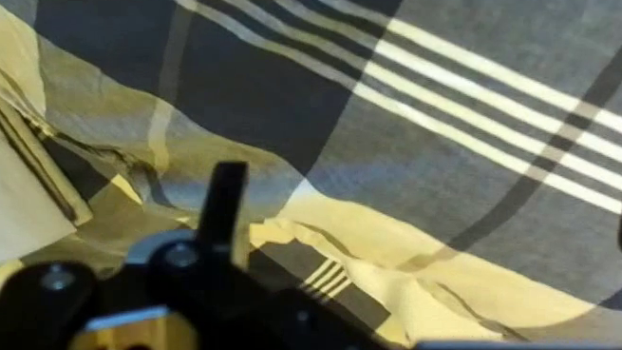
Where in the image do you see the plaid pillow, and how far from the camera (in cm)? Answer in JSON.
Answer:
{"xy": [305, 11], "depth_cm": 26.4}

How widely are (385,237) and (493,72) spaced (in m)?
0.097

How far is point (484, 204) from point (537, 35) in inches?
3.18

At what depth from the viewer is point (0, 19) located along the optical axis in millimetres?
339

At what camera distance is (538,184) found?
0.288 meters

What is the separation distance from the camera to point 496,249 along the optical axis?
318 millimetres

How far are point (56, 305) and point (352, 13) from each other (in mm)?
183

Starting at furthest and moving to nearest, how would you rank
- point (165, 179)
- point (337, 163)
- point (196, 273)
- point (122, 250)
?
point (122, 250) → point (165, 179) → point (337, 163) → point (196, 273)

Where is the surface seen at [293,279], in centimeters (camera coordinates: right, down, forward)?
(-1.6, 9.7, 66.5)

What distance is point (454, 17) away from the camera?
0.251 metres

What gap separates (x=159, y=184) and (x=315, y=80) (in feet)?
0.407

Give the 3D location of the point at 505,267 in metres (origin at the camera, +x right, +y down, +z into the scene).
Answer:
(0.089, 0.042, 0.325)

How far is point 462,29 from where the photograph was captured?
0.254 m

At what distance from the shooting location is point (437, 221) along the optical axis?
12.27 inches

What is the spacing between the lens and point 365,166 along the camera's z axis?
299 mm

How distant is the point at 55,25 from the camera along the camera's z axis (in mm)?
318

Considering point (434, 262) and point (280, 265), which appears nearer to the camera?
point (434, 262)
